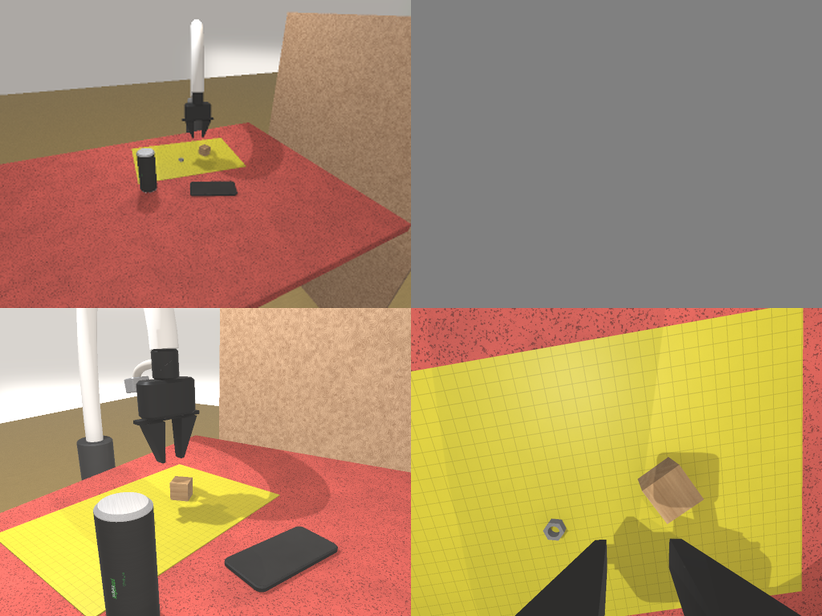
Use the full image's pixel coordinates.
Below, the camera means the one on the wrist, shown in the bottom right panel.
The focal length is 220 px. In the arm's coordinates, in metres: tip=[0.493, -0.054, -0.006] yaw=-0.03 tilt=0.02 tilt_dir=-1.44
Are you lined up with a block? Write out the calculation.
Block: at (669, 490)
Where the gripper would land: (628, 497)
Gap right in the image ≈ 0.027 m
Gap up in the image ≈ 0.018 m
Image right, in the arm's axes = (cos(yaw), sin(yaw)) = (cos(-0.03), sin(-0.03)) = (1.000, -0.030)
Image up, in the arm's axes = (-sin(yaw), cos(yaw)) = (0.030, 1.000)
Move = gap right × image right + gap up × image up = 0.027 × (1.000, -0.030) + 0.018 × (0.030, 1.000) = (0.028, 0.017) m
New position = tip + move = (0.493, -0.054) + (0.028, 0.017) = (0.521, -0.037) m
Length of the move = √(0.028² + 0.017²) = 0.033 m
Lined up (within 0.02 m)? 0.033 ≥ 0.02, so no
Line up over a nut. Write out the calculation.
Nut: at (553, 534)
Where the gripper would land: (628, 497)
Gap right in the image ≈ -0.067 m
Gap up in the image ≈ -0.032 m
Image right, in the arm's axes = (cos(yaw), sin(yaw)) = (cos(-0.03), sin(-0.03)) = (1.000, -0.030)
Image up, in the arm's axes = (-sin(yaw), cos(yaw)) = (0.030, 1.000)
Move = gap right × image right + gap up × image up = -0.067 × (1.000, -0.030) + (-0.032) × (0.030, 1.000) = (-0.068, -0.030) m
New position = tip + move = (0.493, -0.054) + (-0.068, -0.030) = (0.425, -0.084) m
Length of the move = √((-0.068)² + (-0.030)²) = 0.074 m
Already lined up (within 0.02 m)? 0.074 ≥ 0.02, so no
